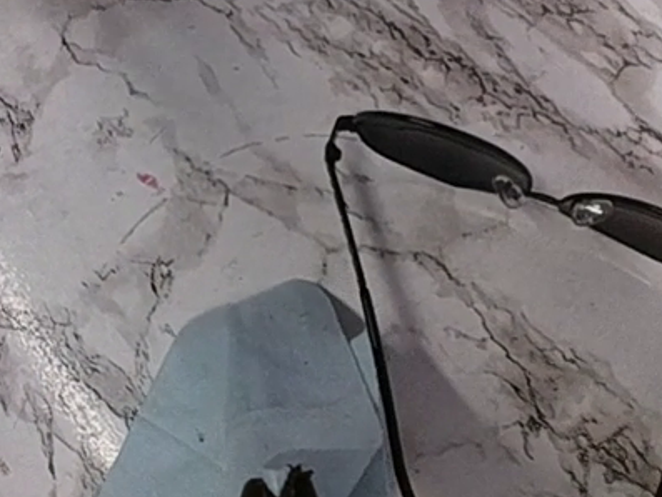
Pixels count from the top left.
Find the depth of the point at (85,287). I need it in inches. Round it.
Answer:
8 inches.
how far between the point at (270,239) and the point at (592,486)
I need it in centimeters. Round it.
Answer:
That's roughly 14 centimeters.
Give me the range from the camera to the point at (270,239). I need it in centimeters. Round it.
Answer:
The camera is 20 centimeters from the point at (270,239).
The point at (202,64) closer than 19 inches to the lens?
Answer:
Yes.
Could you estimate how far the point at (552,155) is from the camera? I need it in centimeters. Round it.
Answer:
Maybe 20 centimeters.
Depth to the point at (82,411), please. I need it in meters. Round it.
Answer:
It's about 0.18 meters away.
